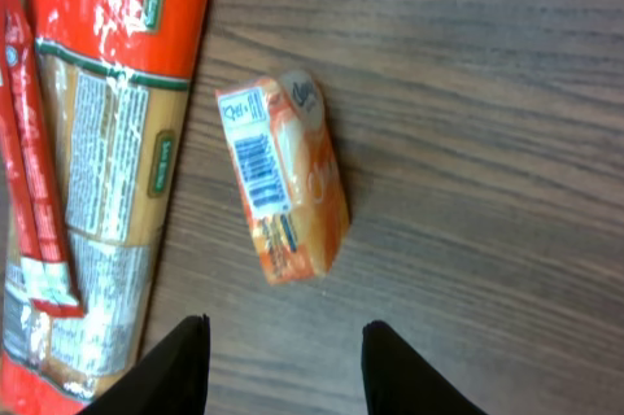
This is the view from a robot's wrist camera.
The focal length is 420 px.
Where does the packet at (271,109) sit relative to the end effector, in its frame, along all three axes in metres? Just the number. Count left and up and forward as positive.
[0.005, 0.036, 0.066]
